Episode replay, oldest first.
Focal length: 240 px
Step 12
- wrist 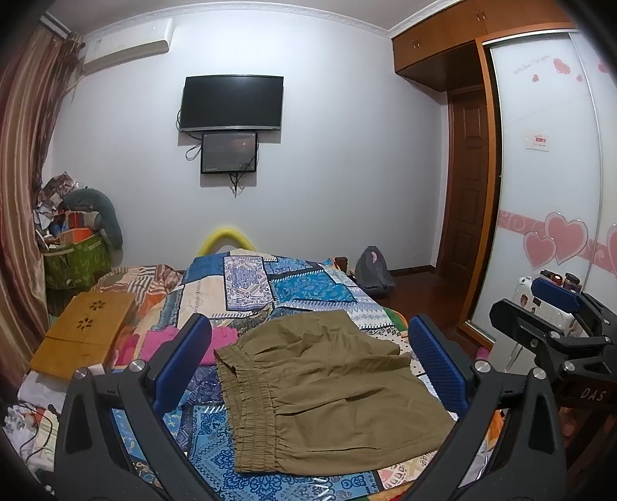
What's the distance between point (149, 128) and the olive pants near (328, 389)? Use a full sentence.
The distance separating point (149, 128) and the olive pants near (328, 389) is roughly 191.0 cm.

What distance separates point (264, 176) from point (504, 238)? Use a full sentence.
As the crow flies, point (264, 176) to point (504, 238) is 169.4 cm.

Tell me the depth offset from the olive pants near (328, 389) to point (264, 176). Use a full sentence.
The depth of point (264, 176) exceeds that of the olive pants near (328, 389) by 135.2 cm.

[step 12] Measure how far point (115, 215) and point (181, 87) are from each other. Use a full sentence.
The distance from point (115, 215) to point (181, 87) is 108.4 cm.

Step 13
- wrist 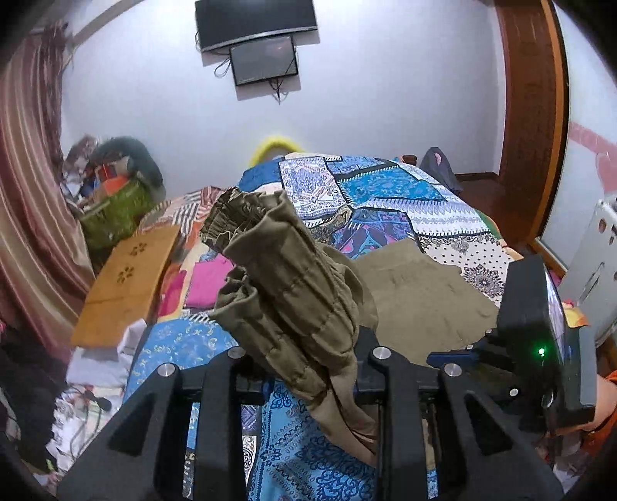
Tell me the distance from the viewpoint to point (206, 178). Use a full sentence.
The distance between the lens and point (206, 178) is 155.9 cm.

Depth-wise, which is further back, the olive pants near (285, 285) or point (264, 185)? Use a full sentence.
Of the olive pants near (285, 285) and point (264, 185), the more distant from the viewpoint is point (264, 185).

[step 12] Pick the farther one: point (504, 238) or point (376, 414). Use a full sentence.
Between point (504, 238) and point (376, 414), the object deeper in the scene is point (504, 238).

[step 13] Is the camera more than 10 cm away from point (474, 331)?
Yes.

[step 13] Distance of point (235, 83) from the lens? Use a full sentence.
The depth at point (235, 83) is 116.2 cm.

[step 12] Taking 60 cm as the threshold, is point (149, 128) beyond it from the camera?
Yes.

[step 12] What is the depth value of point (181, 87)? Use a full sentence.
The range from the camera to point (181, 87) is 127.1 cm.

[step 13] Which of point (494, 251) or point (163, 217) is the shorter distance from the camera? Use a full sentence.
Comparing point (494, 251) and point (163, 217), the smaller distance from the camera belongs to point (494, 251).

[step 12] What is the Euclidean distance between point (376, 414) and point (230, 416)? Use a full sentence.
The segment joining point (376, 414) and point (230, 416) has a length of 22.4 cm.

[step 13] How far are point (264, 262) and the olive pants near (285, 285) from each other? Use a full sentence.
The vector from point (264, 262) to the olive pants near (285, 285) has a length of 1.0 cm.

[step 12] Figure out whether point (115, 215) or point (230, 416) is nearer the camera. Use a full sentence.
Of point (230, 416) and point (115, 215), the one in front from the camera's view is point (230, 416).

